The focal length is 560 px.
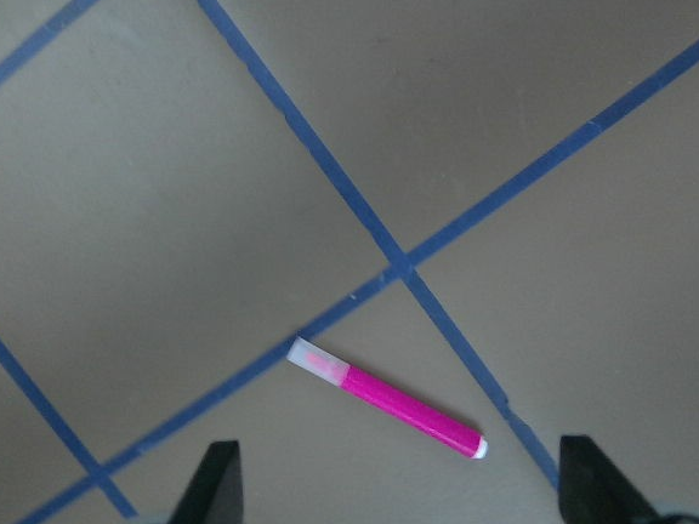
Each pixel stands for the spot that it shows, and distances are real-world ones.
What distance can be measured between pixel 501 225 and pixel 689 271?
0.113 m

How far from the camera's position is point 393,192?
33.3cm

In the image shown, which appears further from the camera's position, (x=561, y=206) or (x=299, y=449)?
(x=299, y=449)

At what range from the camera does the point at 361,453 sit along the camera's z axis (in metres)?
0.357

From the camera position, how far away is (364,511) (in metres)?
0.363

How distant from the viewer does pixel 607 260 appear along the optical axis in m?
0.330

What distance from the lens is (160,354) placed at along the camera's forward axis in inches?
14.08

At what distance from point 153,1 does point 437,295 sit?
24.0 cm

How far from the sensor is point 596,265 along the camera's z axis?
13.02 inches

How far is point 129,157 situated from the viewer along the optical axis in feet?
1.120

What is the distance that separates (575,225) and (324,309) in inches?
6.18

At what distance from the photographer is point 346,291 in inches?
13.53

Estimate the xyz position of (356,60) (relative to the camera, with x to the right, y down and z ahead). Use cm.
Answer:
(0.4, -11.7, 32.4)

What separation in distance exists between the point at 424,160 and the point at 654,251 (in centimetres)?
14.5

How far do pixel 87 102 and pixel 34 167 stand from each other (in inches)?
2.09

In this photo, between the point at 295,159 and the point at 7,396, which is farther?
the point at 7,396

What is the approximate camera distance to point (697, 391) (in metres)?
0.337

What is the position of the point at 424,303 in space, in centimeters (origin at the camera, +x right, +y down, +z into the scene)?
(4.5, 2.5, 34.1)

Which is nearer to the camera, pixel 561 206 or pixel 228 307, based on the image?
pixel 561 206

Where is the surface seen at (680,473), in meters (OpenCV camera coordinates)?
(0.203, 0.130, 0.344)

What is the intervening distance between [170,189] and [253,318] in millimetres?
93
